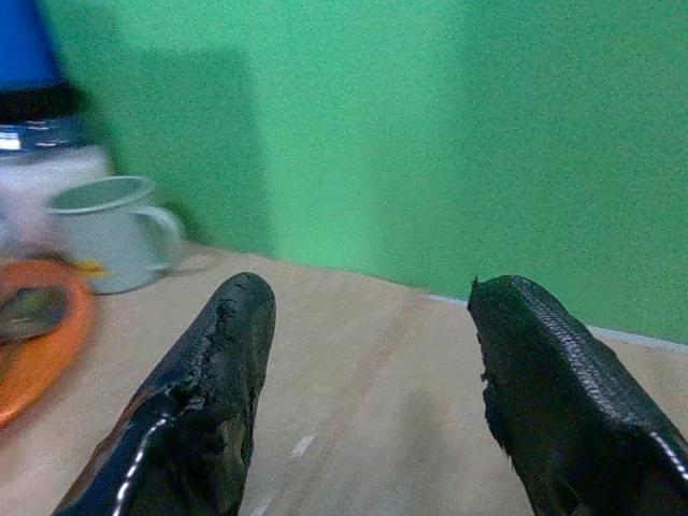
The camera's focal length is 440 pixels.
Please tell me the depth of the spot at pixel (431,252) as seen from the camera. I need it in centimeters. Leave out the unit.
31.8
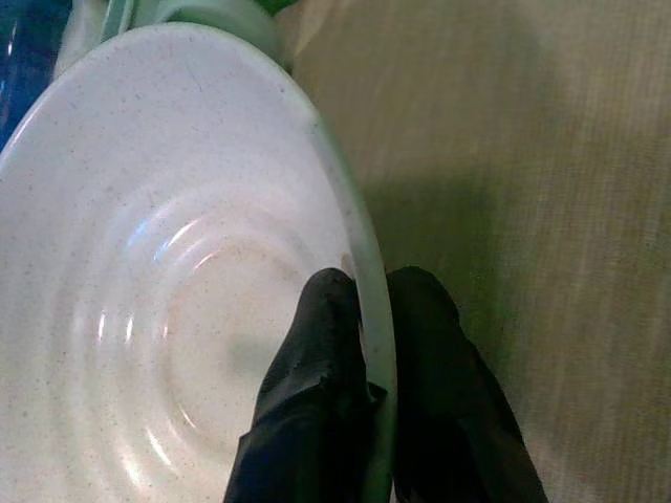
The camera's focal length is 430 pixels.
Please tell me the depth of the spot at pixel (188,126) as seen from the camera. I need it in centimeters. Leave out the unit.
13.2
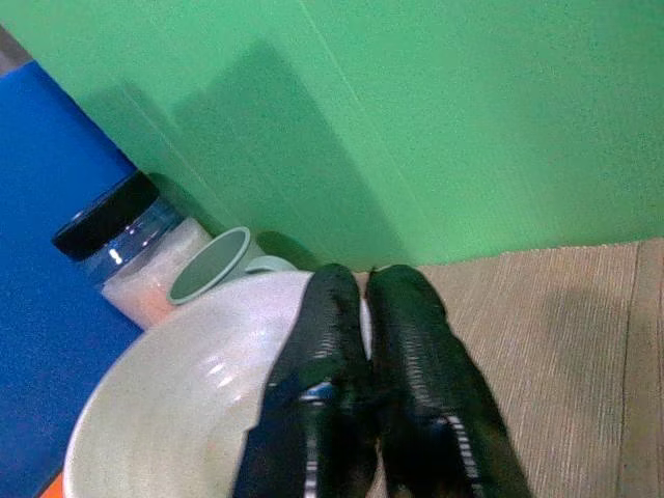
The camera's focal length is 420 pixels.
Please tell me the depth of the spot at pixel (143,418) as seen from the camera. I need it in centimeters. Leave out the unit.
24.4
